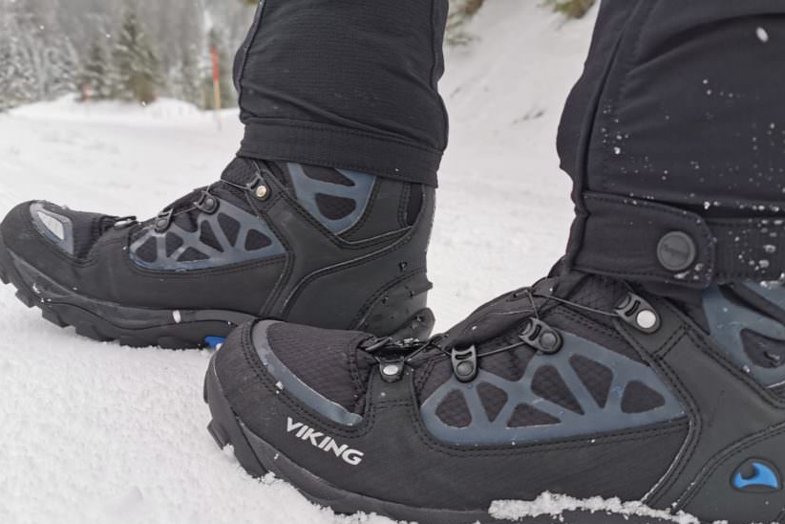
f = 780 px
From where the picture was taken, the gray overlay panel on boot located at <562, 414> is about 356 millimetres away.
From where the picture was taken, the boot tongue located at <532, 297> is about 389 millimetres away.
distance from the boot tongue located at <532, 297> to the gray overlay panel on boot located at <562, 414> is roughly 63 millimetres
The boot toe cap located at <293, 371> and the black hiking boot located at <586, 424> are 146 millimetres apart.
